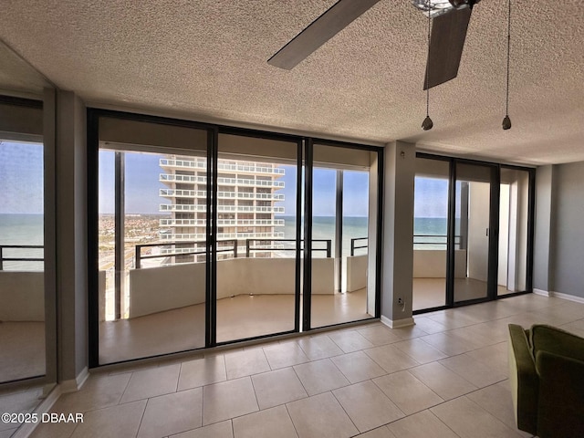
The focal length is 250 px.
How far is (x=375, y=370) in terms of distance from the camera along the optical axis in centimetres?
237

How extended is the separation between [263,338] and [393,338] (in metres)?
1.56

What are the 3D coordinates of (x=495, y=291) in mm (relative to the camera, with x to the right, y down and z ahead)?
(3613, 1285, 4398)

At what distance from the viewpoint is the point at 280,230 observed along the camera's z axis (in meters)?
4.28

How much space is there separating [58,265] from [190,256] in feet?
3.59

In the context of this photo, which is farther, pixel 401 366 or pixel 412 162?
pixel 412 162

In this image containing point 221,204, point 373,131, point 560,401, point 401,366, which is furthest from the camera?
point 221,204

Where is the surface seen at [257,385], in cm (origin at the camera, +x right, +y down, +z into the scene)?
(-29, 143, 213)

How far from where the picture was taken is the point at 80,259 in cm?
215

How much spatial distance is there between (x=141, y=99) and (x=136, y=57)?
701mm

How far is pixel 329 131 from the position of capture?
2947 mm

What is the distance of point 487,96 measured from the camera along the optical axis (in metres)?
1.96

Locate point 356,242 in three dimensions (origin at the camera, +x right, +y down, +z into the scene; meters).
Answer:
(1.21, 0.44, 4.68)

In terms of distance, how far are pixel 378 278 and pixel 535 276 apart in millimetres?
3676

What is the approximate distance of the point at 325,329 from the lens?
125 inches

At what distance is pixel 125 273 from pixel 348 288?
3.50m

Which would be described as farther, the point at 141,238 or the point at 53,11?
the point at 141,238

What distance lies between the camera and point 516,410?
5.26ft

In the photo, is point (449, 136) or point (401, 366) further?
point (449, 136)

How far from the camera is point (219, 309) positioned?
3.71 meters

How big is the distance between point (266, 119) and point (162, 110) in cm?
100

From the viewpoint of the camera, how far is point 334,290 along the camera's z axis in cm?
445

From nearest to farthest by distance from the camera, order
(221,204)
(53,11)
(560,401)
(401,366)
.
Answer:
1. (53,11)
2. (560,401)
3. (401,366)
4. (221,204)
